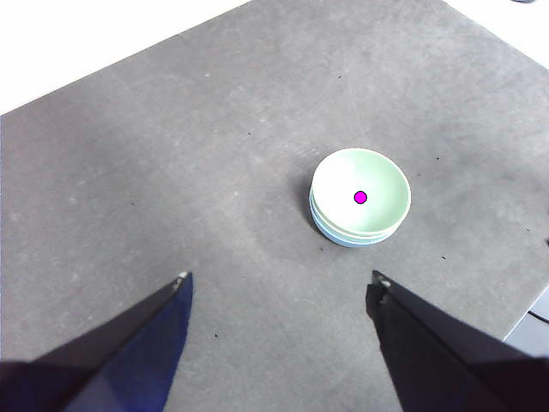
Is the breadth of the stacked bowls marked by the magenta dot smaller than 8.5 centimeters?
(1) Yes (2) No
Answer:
(2) No
